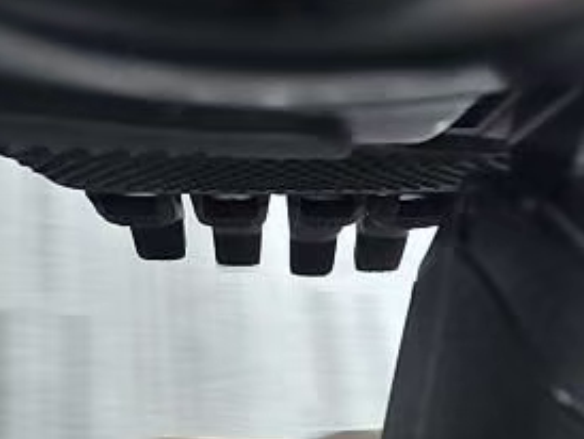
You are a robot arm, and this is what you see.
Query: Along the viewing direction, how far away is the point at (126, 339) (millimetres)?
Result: I'd say 613 mm.
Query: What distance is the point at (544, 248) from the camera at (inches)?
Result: The point at (544, 248) sits about 2.1 in away.
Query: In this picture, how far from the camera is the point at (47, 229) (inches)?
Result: Looks like 24.6 in.
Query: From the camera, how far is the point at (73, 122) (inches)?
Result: Its depth is about 2.4 in.
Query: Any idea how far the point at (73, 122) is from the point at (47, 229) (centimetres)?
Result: roughly 60.6 cm
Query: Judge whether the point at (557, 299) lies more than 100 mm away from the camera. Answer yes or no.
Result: No
